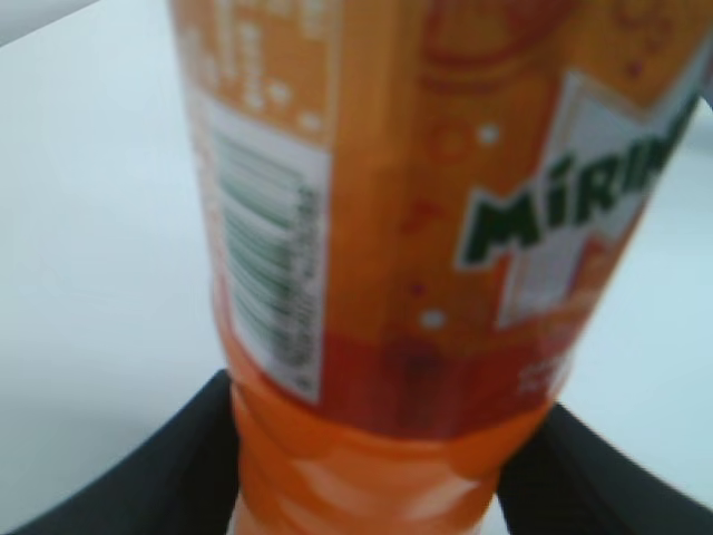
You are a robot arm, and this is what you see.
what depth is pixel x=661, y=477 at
149 mm

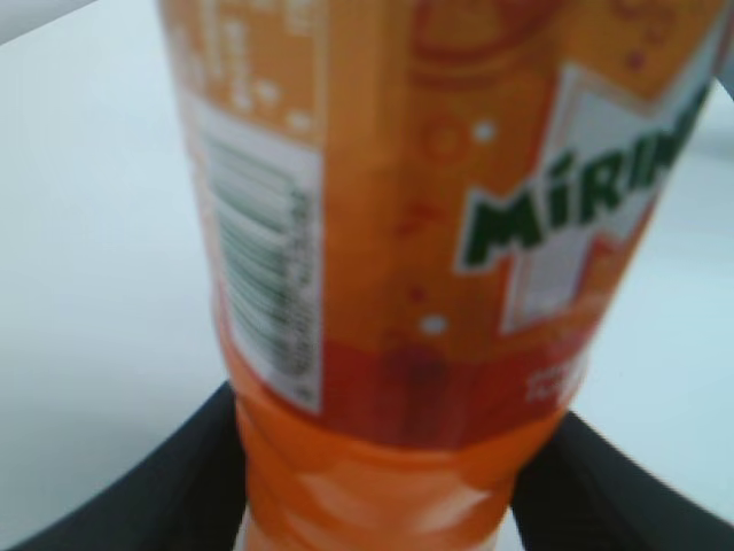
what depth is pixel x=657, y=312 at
197 mm

